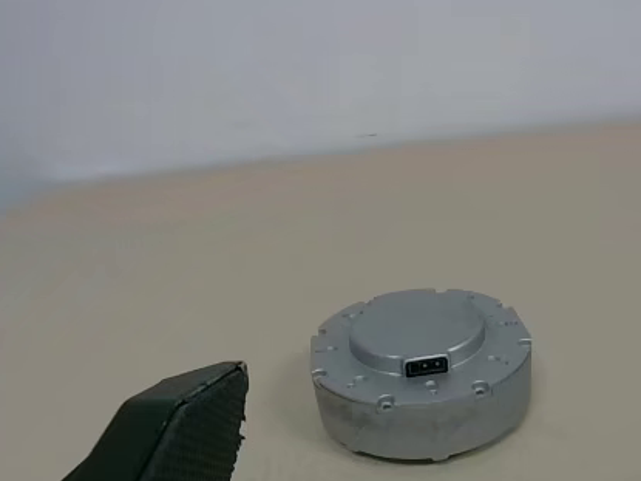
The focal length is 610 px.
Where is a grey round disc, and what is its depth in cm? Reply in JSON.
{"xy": [420, 370], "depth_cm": 21.8}
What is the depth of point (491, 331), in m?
0.240
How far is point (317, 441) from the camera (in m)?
0.238
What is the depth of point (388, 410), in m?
0.212
